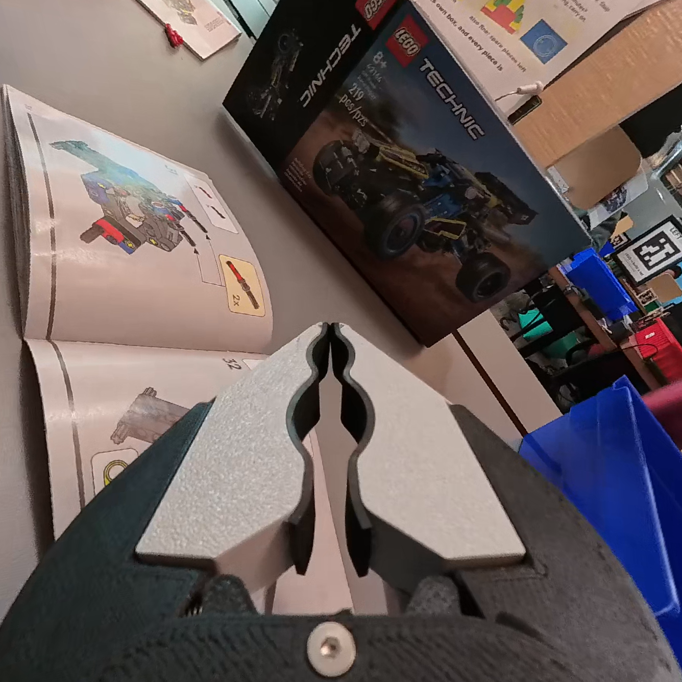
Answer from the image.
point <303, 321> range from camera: 25.7 cm
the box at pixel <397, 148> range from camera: 29.5 cm
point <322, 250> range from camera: 32.7 cm
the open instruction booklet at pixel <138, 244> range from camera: 17.1 cm
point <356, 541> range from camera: 7.5 cm
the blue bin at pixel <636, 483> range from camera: 21.2 cm
